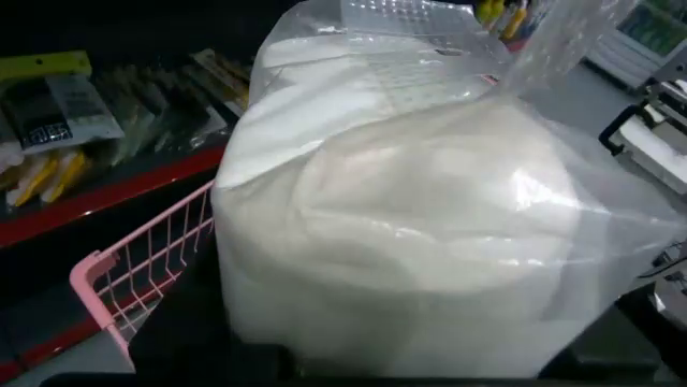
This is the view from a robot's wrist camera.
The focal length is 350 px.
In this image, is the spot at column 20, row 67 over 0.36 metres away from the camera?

yes

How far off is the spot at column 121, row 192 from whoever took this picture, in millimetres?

682 millimetres

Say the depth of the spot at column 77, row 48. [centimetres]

71.1 centimetres

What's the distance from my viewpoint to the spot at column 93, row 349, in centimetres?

91.5 centimetres

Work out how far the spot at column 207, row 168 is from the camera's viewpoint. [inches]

30.7 inches

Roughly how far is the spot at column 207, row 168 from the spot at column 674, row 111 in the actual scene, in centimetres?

120.5 centimetres

